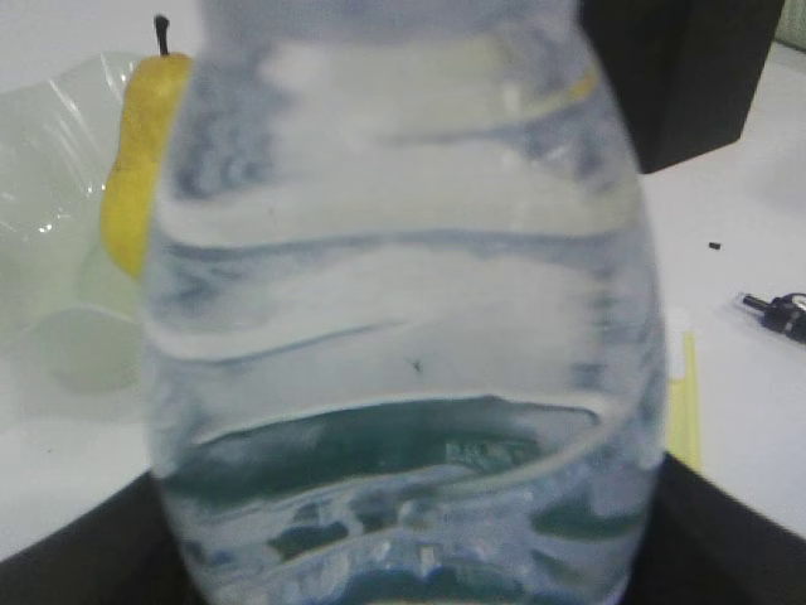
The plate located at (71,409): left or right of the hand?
Left
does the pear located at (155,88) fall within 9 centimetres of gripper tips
No
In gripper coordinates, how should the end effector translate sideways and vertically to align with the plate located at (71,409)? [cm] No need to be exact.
Left 11 centimetres and down 4 centimetres
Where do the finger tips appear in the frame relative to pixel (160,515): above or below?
Above
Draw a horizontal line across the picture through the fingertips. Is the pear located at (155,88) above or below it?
Above
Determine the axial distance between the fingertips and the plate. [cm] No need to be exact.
Approx. 8 centimetres
